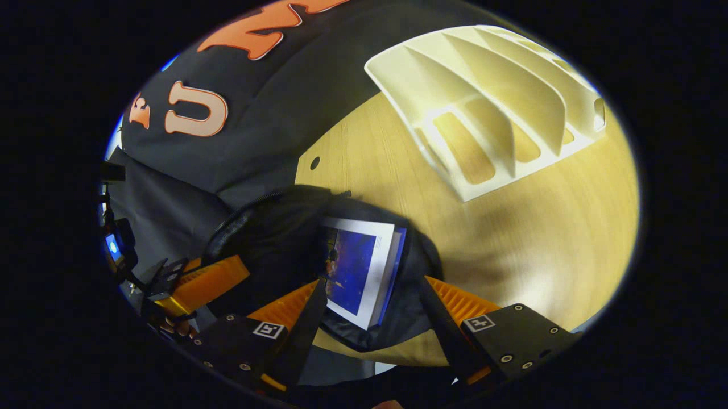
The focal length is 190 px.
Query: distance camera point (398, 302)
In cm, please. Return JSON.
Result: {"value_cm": 21.0}
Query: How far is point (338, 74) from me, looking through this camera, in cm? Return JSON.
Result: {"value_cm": 36.9}
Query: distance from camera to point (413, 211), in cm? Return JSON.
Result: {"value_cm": 27.5}
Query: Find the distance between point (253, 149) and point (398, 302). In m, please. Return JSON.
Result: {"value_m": 0.755}
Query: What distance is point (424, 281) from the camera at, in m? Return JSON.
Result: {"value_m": 0.138}
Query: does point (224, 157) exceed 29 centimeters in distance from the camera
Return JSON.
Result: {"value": true}
